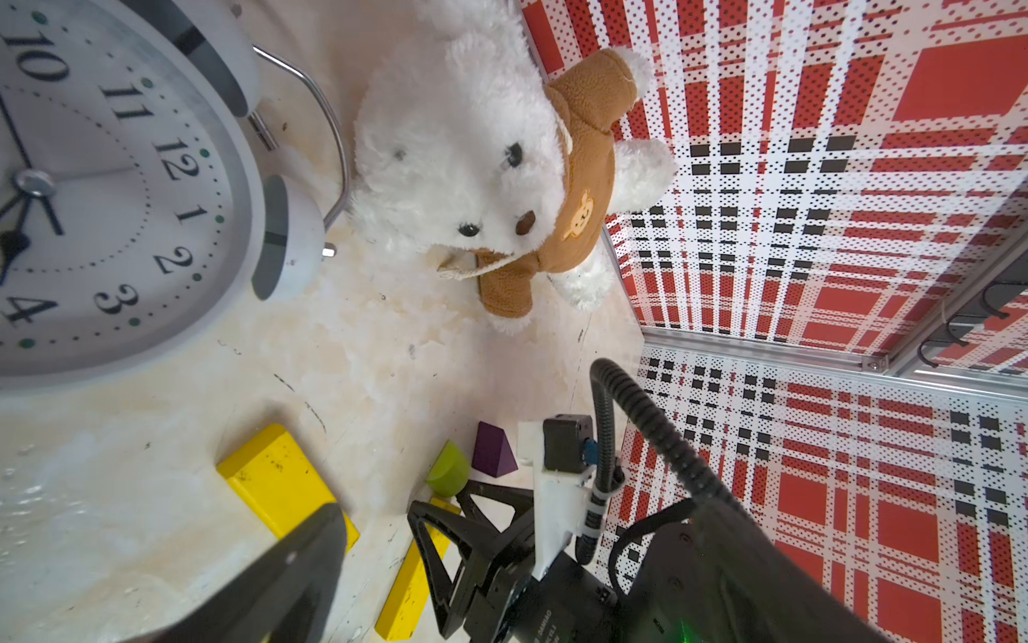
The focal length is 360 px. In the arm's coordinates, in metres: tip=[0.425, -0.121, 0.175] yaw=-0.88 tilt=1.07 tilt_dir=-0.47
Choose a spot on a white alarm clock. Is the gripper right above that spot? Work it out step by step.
White alarm clock: at (134, 199)
Going straight down, the gripper lands at: (241, 409)
Error right in the image ~ -0.040 m
Error up in the image ~ 0.081 m
Image right, in the arm's axes = (cos(yaw), sin(yaw)) = (cos(-0.88), sin(-0.88)) = (0.637, -0.771)
Image up, in the arm's axes = (-sin(yaw), cos(yaw)) = (0.771, 0.637)
Move = error right * image right + error up * image up = -0.040 * (0.637, -0.771) + 0.081 * (0.771, 0.637) = (0.037, 0.082) m
Target = tip + move = (0.425, -0.121) + (0.037, 0.082) = (0.462, -0.039) m
Length of the move = sqrt(0.037**2 + 0.082**2) = 0.090 m
Lined up (within 0.02 m)? 0.090 >= 0.02, so no
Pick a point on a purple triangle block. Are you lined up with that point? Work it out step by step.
Purple triangle block: at (494, 461)
Going straight down, the gripper lands at: (241, 409)
Error right in the image ~ 0.176 m
Error up in the image ~ -0.095 m
Image right, in the arm's axes = (cos(yaw), sin(yaw)) = (cos(-0.88), sin(-0.88)) = (0.637, -0.771)
Image up, in the arm's axes = (-sin(yaw), cos(yaw)) = (0.771, 0.637)
Move = error right * image right + error up * image up = 0.176 * (0.637, -0.771) + (-0.095) * (0.771, 0.637) = (0.039, -0.196) m
Target = tip + move = (0.425, -0.121) + (0.039, -0.196) = (0.464, -0.317) m
Length of the move = sqrt(0.039**2 + (-0.196)**2) = 0.200 m
Lined up (within 0.02 m)? 0.200 >= 0.02, so no
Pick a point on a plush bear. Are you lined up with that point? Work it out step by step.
Plush bear: at (494, 168)
Going straight down, the gripper lands at: (241, 409)
Error right in the image ~ 0.083 m
Error up in the image ~ 0.111 m
Image right, in the arm's axes = (cos(yaw), sin(yaw)) = (cos(-0.88), sin(-0.88)) = (0.637, -0.771)
Image up, in the arm's axes = (-sin(yaw), cos(yaw)) = (0.771, 0.637)
Move = error right * image right + error up * image up = 0.083 * (0.637, -0.771) + 0.111 * (0.771, 0.637) = (0.138, 0.007) m
Target = tip + move = (0.425, -0.121) + (0.138, 0.007) = (0.563, -0.114) m
Length of the move = sqrt(0.138**2 + 0.007**2) = 0.138 m
Lined up (within 0.02 m)? 0.138 >= 0.02, so no
